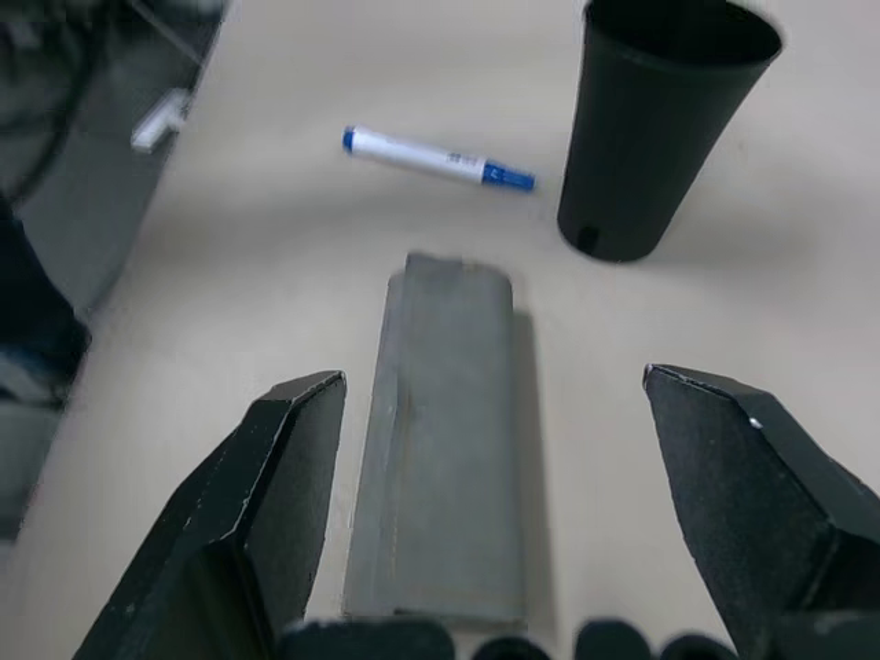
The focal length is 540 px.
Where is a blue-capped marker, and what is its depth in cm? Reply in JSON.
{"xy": [359, 140], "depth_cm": 34.1}
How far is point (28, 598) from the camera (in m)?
0.186
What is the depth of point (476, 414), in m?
0.199
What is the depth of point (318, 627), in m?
0.052
